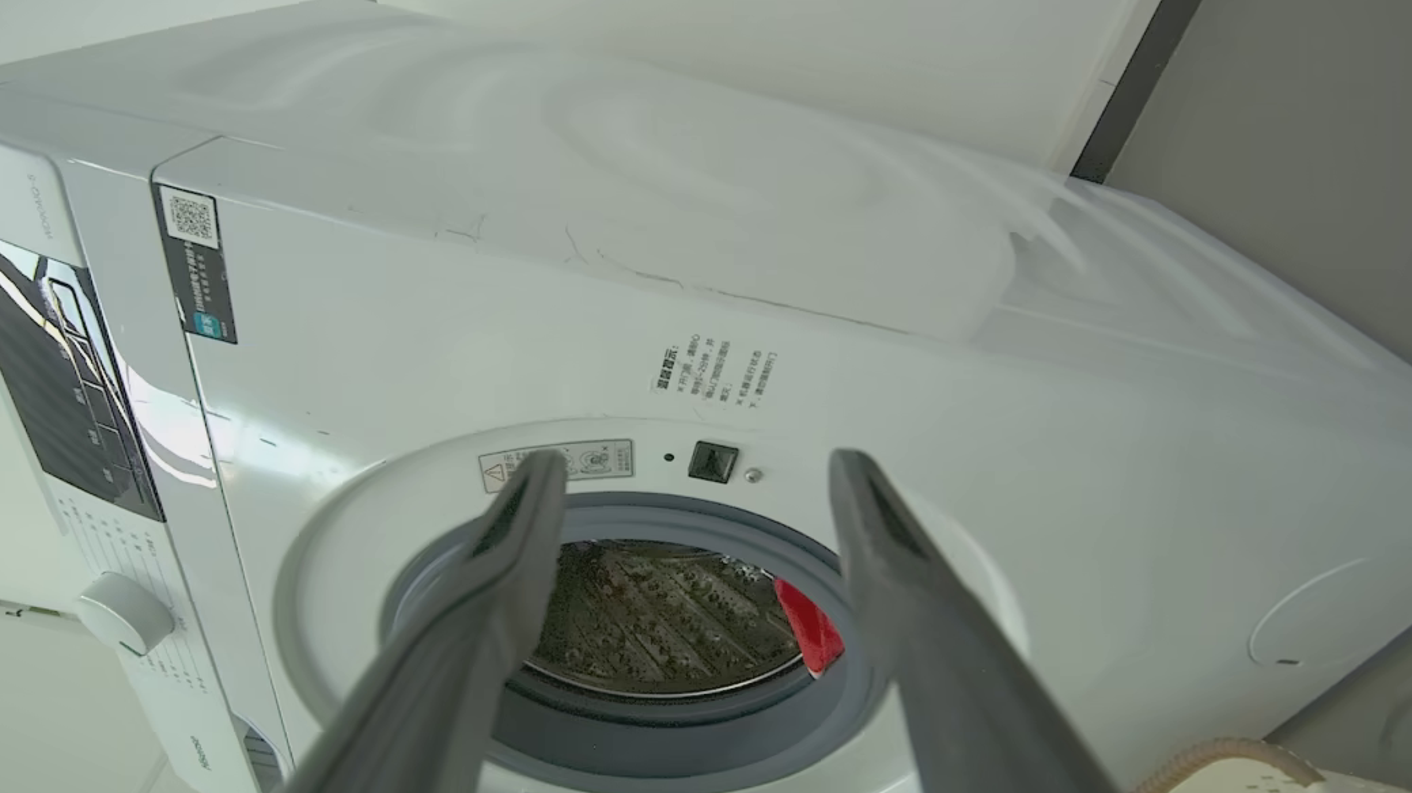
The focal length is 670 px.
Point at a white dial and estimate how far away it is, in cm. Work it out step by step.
Position in the image: (125, 617)
Opposite edges: (93, 583), (155, 646)
Apparent span = sqrt((155 - 93)^2 + (646 - 583)^2) = 88 px
True span ≈ 5.3 cm
Depth = focal length * true span / apparent span = 670 * 5.3 / 88 = 40.4 cm
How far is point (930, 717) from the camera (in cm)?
7.2
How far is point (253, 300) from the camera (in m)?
0.278
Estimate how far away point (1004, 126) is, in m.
0.794
